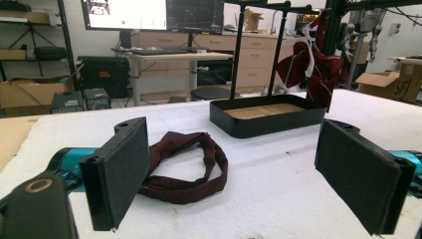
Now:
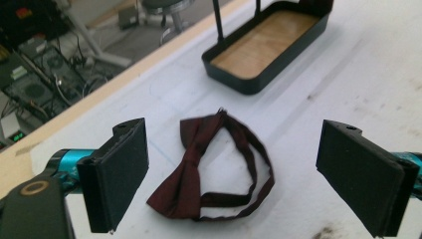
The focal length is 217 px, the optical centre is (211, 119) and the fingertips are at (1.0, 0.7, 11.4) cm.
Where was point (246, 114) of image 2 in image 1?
[226, 146]
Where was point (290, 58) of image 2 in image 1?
[281, 125]
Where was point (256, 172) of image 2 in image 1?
[209, 175]
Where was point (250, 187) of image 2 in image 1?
[198, 179]
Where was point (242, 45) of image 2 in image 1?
[247, 110]
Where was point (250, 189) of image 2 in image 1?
[197, 180]
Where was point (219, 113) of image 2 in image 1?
[202, 133]
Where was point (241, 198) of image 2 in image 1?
[185, 185]
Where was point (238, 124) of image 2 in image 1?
[214, 145]
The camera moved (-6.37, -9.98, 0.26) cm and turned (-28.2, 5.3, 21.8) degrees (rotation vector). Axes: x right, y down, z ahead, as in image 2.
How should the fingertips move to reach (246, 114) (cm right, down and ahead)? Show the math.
Same point in image 1: (226, 146)
Lens distortion: small
Without the rotation = (226, 146) rotated by (28.2, -5.3, -21.8) degrees = (194, 34)
Disparity in y = 34 − 114 = -80 px
Pixels from centre = 34 − 119 = -85 px
Depth = (focal length × move down − pixels from centre × move ahead) ÷ disparity = (217 × (-9.98) − (-85) × 0.26) ÷ (-80) = (-2165.66 − (-22.1)) ÷ (-80) = -2143.56 ÷ (-80) = 26.8 cm
Right of the camera = (x − centre x) × depth ÷ focal length = (246 − 211) × 26.8 ÷ 217 = 4.3 cm
Down from the camera = (y − centre y) × depth ÷ focal length = (114 − 119) × 26.8 ÷ 217 = -0.6 cm
From the fingertips = (right, down, depth) − fingertips = (4.3, -0.6, 26.8) − (1.0, 0.7, 11.4) = (3.3, -1.3, 15.4) cm
Between the fingers? no
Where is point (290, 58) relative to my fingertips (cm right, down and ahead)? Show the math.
Same point in image 1: (281, 125)
Lens distortion: small
Without the rotation = (281, 125) rotated by (28.2, -5.3, -21.8) degrees = (243, -13)
Disparity in y = -13 − 58 = -71 px
Pixels from centre = -13 − 119 = -132 px
Depth = (focal length × move down − pixels from centre × move ahead) ÷ disparity = (217 × (-9.98) − (-132) × 0.26) ÷ (-71) = (-2165.66 − (-34.32)) ÷ (-71) = -2131.34 ÷ (-71) = 30.0 cm
Right of the camera = (x − centre x) × depth ÷ focal length = (290 − 211) × 30.0 ÷ 217 = 10.9 cm
Down from the camera = (y − centre y) × depth ÷ focal length = (58 − 119) × 30.0 ÷ 217 = -8.4 cm
From the fingertips = (right, down, depth) − fingertips = (10.9, -8.4, 30.0) − (1.0, 0.7, 11.4) = (9.9, -9.1, 18.6) cm
Between the fingers? no
